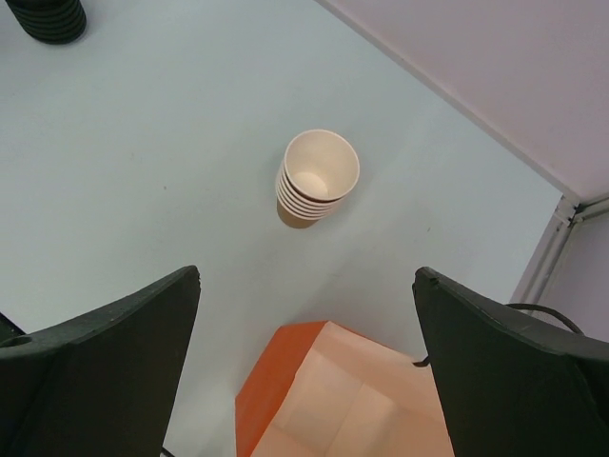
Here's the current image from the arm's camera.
Which of these two is further from the camera: point column 83, row 228, point column 145, row 390? point column 83, row 228
At what distance from the camera does point column 117, row 105 appear? 55.2 centimeters
Going by depth from the camera, is point column 38, row 288 the nearer one relative to point column 564, row 55? Answer yes or no. yes
Report the depth value at point column 514, row 94. 62.3 centimeters
What depth would a depth sensor at the camera report for point column 328, row 76? 64.3 centimeters
